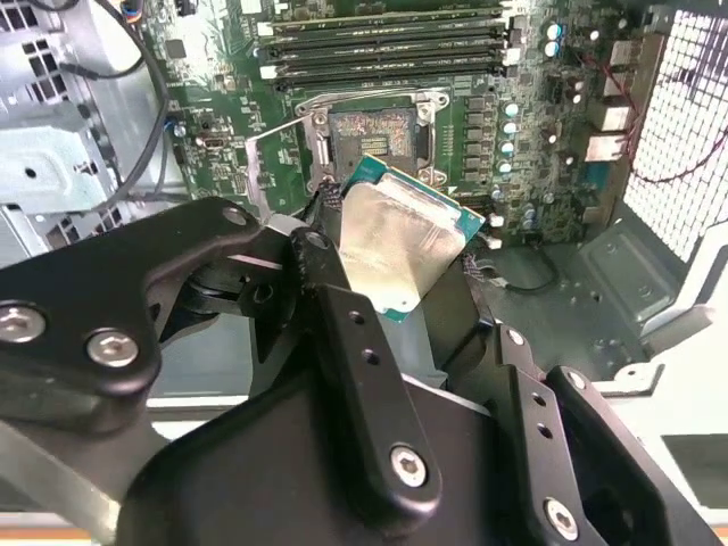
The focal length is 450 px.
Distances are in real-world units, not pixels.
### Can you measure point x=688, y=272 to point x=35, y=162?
Approximately 34.1 cm

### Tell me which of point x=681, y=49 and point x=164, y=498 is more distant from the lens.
Point x=681, y=49

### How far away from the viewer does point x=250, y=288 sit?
Approximately 10.6 cm

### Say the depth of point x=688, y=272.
Approximately 21.6 cm

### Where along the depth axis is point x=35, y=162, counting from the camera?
Approximately 24.2 cm

